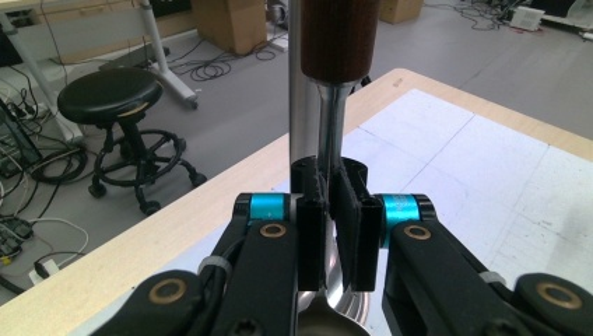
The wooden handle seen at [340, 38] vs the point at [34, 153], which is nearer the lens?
the wooden handle seen at [340, 38]
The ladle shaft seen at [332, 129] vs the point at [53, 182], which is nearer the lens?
the ladle shaft seen at [332, 129]
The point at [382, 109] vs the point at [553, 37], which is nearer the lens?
the point at [382, 109]
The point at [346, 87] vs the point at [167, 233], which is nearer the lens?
the point at [346, 87]
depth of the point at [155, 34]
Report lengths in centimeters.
166.8cm
